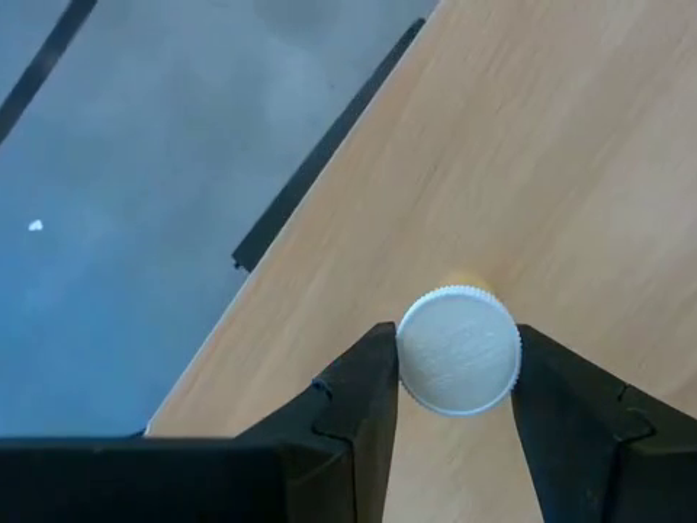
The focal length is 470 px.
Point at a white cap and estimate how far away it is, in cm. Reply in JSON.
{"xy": [459, 342], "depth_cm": 9.7}
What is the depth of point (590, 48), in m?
0.16
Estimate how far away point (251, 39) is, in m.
1.25
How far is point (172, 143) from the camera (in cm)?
126.2
